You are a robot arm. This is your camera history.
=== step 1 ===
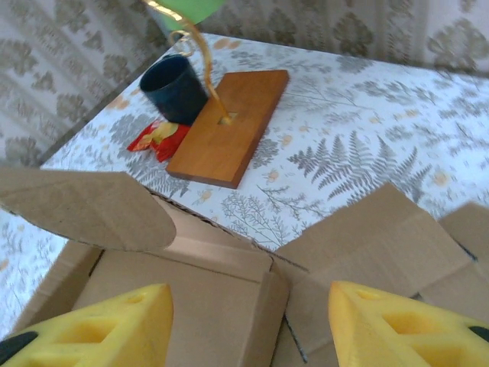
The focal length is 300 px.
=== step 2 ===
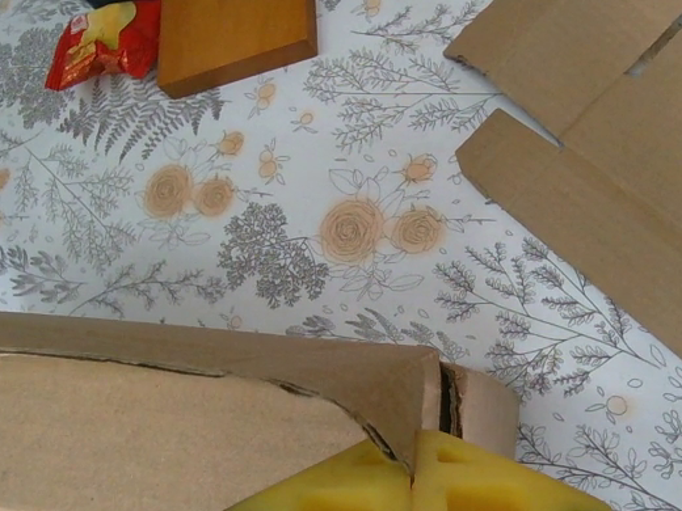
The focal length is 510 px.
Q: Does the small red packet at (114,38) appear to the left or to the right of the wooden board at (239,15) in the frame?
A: left
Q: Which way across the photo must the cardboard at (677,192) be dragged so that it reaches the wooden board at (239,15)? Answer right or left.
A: left
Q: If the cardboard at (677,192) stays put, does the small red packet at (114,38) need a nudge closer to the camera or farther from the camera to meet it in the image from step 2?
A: closer
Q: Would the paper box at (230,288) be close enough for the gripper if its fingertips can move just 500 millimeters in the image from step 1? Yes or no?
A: yes
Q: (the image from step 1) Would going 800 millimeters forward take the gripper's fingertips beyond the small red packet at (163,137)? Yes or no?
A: yes
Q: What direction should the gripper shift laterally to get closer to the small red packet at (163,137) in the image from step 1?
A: left
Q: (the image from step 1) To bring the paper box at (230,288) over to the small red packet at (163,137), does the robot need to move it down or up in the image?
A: up
